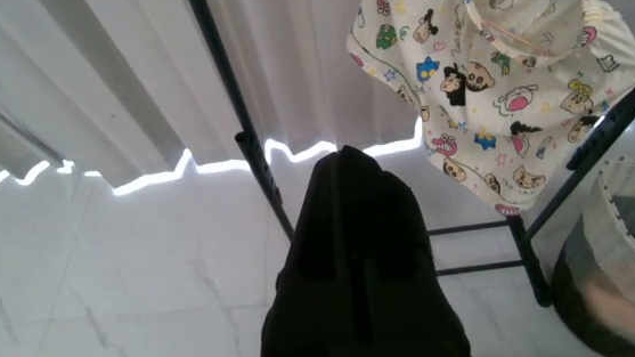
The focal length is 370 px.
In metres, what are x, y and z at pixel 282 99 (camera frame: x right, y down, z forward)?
(-0.116, -0.258, 1.214)

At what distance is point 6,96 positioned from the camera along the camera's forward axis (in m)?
1.073

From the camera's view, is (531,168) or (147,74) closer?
(531,168)

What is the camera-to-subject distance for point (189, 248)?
4.192 ft

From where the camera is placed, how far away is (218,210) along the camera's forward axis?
1329mm

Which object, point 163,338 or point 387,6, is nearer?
point 387,6

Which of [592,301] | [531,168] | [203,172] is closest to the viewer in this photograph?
[531,168]

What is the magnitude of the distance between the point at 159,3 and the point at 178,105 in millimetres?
377

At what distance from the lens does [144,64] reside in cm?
101.6

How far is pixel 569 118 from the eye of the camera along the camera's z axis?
480mm

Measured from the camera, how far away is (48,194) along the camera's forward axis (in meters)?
1.395

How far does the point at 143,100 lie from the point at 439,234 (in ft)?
3.453

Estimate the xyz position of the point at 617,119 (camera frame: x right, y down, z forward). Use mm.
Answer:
(571, -113, 714)

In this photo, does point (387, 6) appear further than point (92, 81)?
No

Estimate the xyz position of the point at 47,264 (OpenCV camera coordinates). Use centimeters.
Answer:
(-95.2, 30.2, 128.3)

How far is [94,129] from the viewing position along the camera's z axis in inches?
49.08

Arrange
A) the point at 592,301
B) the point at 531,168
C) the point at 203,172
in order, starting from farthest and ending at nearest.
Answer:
the point at 203,172 > the point at 592,301 > the point at 531,168

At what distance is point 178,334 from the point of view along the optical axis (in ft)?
3.763

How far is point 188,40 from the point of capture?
3.139 feet

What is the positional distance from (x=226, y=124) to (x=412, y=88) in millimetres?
754

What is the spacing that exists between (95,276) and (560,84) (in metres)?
1.395

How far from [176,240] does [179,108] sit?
0.455 meters
